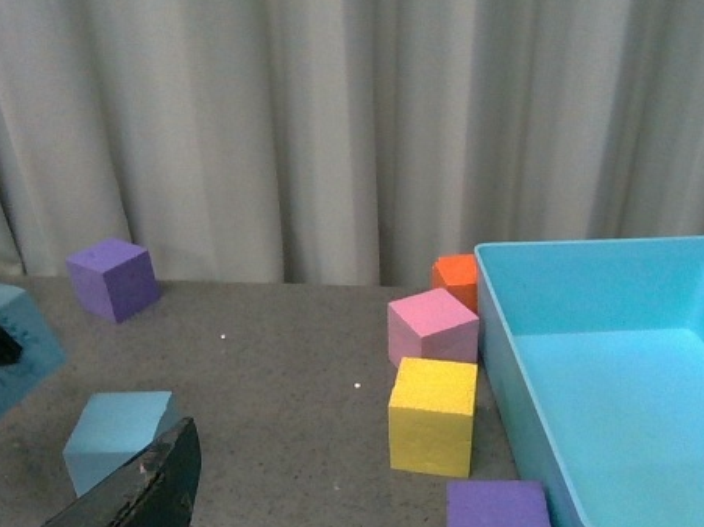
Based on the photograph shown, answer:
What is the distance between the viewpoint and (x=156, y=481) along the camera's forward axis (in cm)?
8.4

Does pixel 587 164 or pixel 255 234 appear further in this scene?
pixel 255 234

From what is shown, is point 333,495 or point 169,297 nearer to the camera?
point 333,495

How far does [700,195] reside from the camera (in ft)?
2.07

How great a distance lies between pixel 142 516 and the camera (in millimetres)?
81

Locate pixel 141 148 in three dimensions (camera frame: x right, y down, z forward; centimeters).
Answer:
(-22.5, -12.3, 69.0)

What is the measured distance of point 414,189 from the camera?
2.296ft

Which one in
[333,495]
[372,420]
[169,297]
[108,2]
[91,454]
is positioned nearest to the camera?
[91,454]

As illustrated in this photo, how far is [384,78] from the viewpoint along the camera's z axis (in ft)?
2.12

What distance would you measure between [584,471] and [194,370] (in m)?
0.35

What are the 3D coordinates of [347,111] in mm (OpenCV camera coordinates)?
(-4, -149, 620)

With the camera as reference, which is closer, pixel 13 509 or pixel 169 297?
pixel 13 509

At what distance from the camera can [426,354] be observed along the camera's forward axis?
1.683 ft

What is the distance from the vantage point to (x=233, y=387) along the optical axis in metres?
0.55

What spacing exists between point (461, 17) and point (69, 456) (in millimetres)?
491

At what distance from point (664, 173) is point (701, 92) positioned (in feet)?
0.31

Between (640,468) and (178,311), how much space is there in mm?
471

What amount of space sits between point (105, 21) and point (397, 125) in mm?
304

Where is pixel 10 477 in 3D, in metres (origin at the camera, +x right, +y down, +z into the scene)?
(-0.255, 0.161, 0.469)

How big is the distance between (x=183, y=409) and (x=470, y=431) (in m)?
0.25

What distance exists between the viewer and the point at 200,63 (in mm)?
606

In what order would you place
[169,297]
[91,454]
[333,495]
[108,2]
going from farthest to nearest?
[169,297], [108,2], [333,495], [91,454]

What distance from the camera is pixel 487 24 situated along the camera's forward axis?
592 mm
